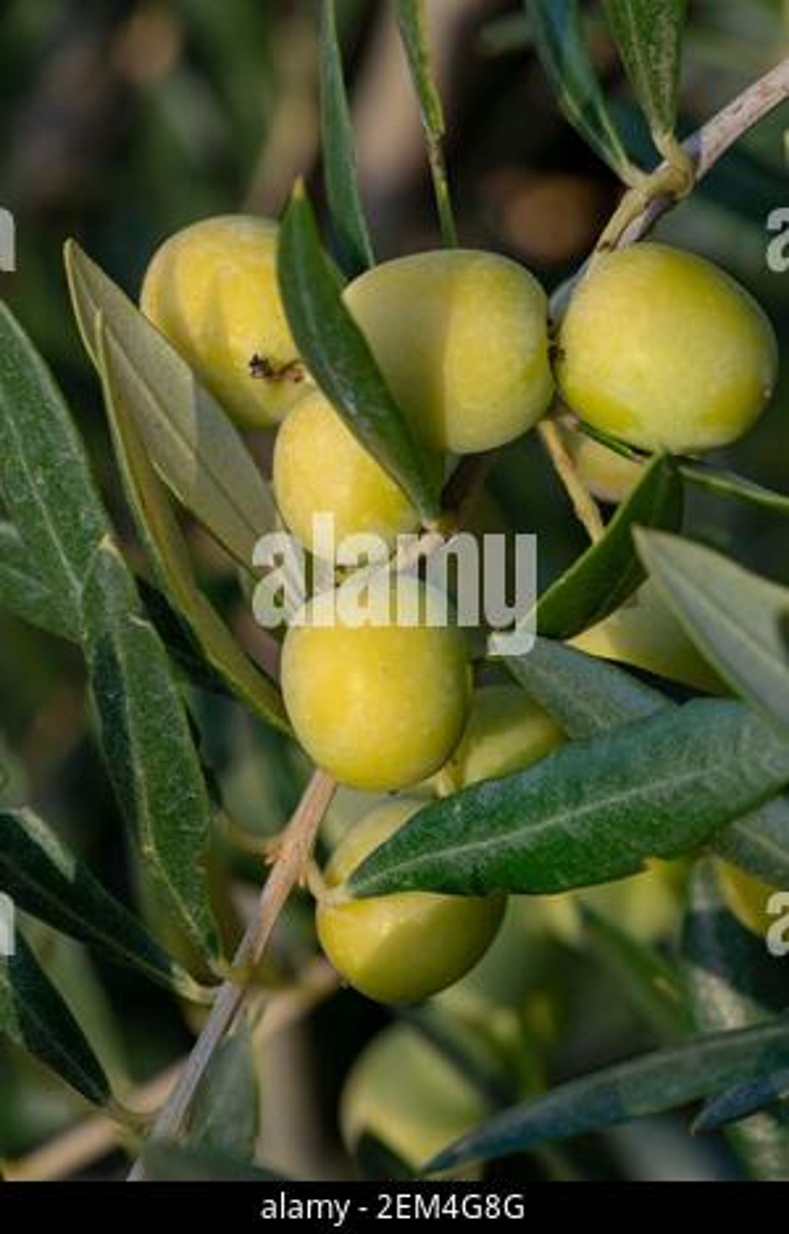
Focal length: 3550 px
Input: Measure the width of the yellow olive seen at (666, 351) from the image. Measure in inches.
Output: Approximately 0.9 in.
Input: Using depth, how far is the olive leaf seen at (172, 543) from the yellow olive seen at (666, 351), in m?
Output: Around 0.055 m.
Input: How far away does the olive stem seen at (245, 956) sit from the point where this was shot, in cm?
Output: About 37.1 cm.
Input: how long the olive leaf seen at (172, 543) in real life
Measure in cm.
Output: Best guess, 4.5 cm.
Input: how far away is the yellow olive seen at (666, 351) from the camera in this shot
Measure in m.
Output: About 0.356 m.
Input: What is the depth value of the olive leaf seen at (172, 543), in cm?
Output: The camera is 36.8 cm from the olive leaf seen at (172, 543).
